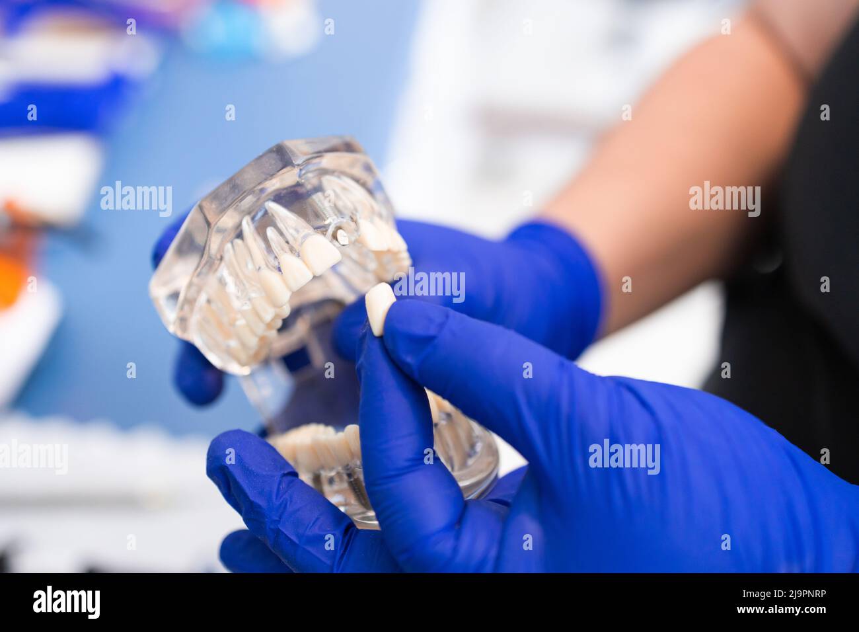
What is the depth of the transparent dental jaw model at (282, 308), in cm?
37.5
